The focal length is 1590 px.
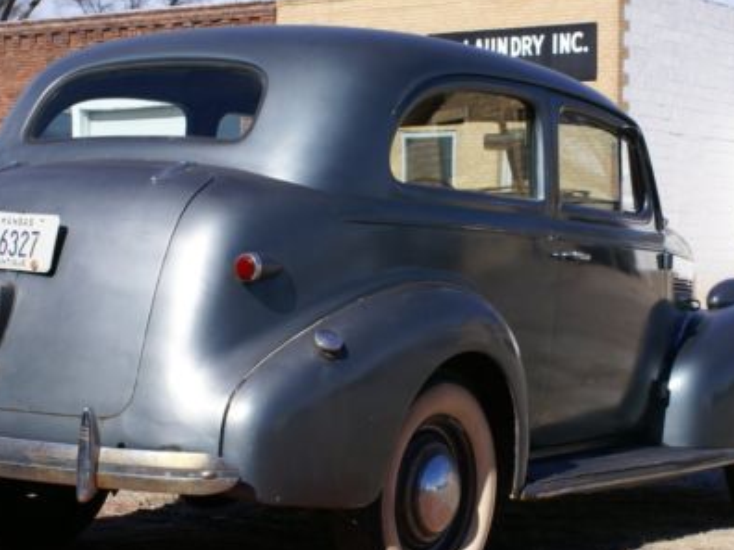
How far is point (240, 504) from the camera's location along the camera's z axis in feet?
22.6

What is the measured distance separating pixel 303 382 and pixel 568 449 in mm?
1824

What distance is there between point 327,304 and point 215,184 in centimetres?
49

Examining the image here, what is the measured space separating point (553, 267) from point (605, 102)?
3.66 ft

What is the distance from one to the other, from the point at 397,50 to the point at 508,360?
1130 mm

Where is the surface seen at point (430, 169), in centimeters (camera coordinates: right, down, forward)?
(22, -36, 536)

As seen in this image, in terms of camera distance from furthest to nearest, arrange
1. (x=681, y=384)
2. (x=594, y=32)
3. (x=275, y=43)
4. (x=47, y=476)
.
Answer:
(x=594, y=32) > (x=681, y=384) > (x=275, y=43) > (x=47, y=476)

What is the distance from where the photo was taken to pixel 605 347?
242 inches

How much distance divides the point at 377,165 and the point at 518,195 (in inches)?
33.7

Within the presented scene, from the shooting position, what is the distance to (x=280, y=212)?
4.72 m

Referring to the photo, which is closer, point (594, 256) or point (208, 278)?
point (208, 278)

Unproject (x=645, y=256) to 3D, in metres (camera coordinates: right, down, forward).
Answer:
(1.15, -0.08, 6.57)

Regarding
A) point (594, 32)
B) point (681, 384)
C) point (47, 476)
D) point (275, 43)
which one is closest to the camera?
point (47, 476)

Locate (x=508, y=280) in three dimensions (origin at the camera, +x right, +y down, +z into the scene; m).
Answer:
(0.49, 0.02, 5.53)

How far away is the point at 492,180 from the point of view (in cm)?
571

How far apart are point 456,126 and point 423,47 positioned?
0.32 meters

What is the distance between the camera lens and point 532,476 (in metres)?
5.44

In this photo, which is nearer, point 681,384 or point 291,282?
point 291,282

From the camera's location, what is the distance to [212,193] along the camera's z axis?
4.71 m

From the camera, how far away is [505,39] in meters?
26.5

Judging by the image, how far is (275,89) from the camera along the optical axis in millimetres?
5200

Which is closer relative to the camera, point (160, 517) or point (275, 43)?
point (275, 43)

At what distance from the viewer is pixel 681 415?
6441mm
